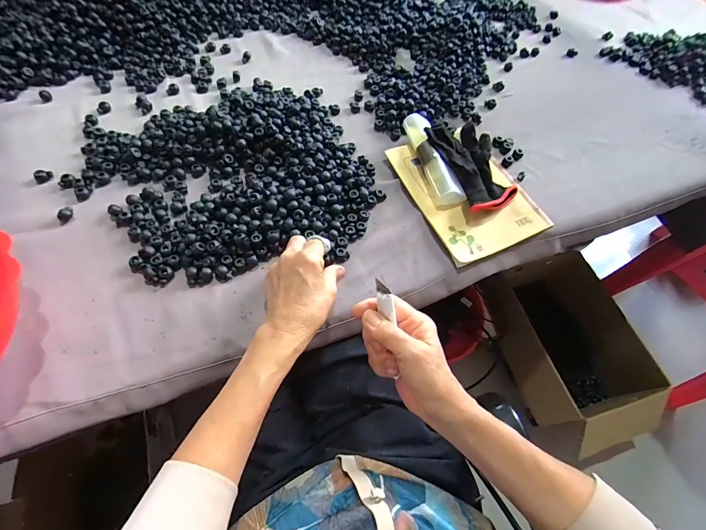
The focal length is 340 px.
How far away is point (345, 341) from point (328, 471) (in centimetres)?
12.9

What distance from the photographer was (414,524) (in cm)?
25.9

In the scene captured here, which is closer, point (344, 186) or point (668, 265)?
point (344, 186)

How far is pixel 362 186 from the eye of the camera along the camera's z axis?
0.458 metres

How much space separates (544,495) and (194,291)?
0.387 meters

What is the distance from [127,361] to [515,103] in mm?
668

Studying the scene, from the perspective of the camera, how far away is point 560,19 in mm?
774

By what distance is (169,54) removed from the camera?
59.2 centimetres

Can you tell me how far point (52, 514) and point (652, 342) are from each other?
1706mm

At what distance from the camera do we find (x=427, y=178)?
0.475 metres

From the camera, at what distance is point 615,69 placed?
0.681m

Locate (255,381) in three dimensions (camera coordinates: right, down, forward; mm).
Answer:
(-80, 96, 280)

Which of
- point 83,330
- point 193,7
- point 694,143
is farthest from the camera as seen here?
point 193,7

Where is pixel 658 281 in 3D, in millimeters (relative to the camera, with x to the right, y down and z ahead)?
(910, 51, 1014)

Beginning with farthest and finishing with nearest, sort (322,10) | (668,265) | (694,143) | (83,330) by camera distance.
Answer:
(668,265), (322,10), (694,143), (83,330)

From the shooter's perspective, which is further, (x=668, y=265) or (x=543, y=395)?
(x=668, y=265)

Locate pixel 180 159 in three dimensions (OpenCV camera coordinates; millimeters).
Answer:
(-233, -142, 458)

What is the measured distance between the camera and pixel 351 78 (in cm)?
61.5

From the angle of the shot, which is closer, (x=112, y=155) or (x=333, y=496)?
(x=333, y=496)

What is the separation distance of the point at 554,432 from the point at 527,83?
709 mm

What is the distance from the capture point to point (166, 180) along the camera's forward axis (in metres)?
0.451

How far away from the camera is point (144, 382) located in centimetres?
33.2

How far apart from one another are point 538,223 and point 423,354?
278mm
